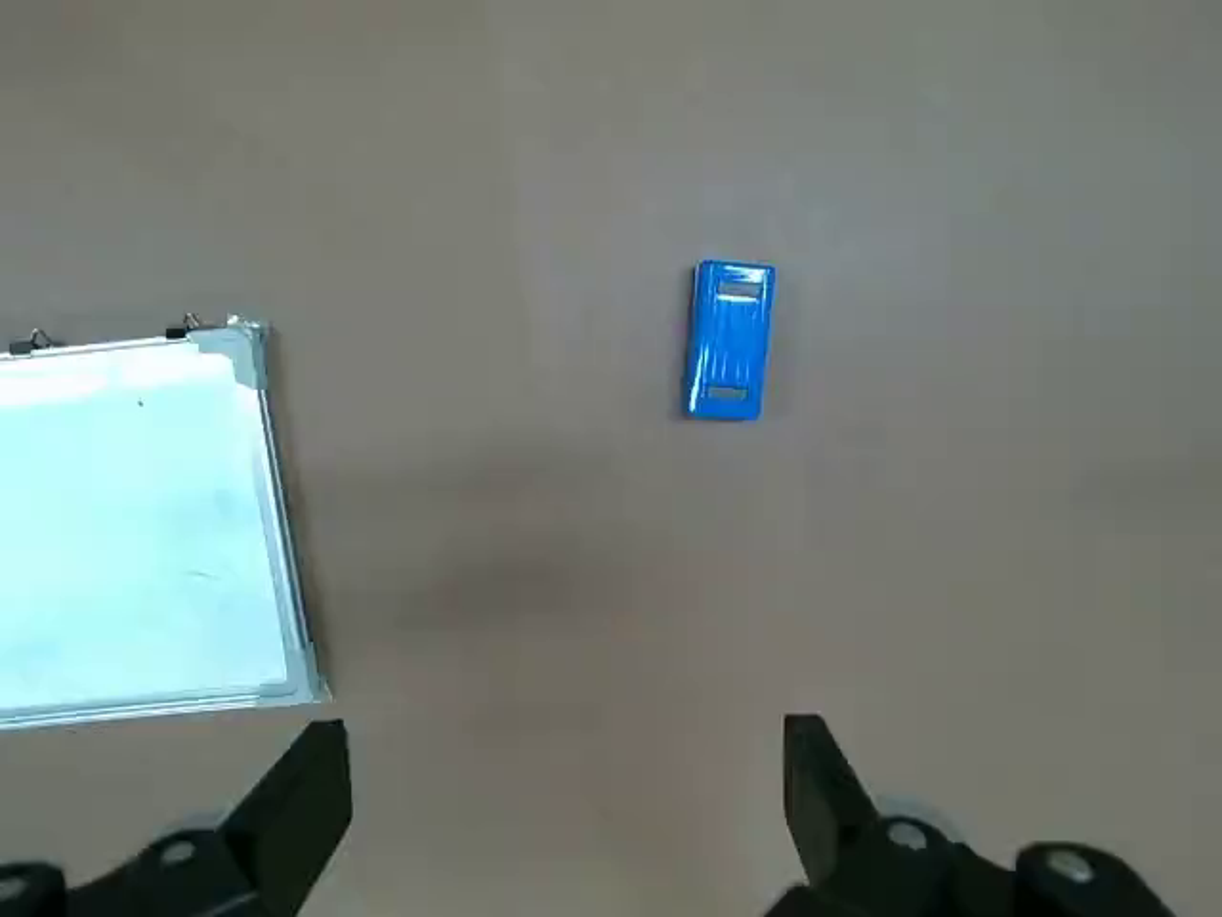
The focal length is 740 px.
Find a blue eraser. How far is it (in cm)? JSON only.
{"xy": [732, 295], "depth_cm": 51.2}
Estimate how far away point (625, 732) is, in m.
0.596
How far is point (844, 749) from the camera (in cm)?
59.6
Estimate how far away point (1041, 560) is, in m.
0.570
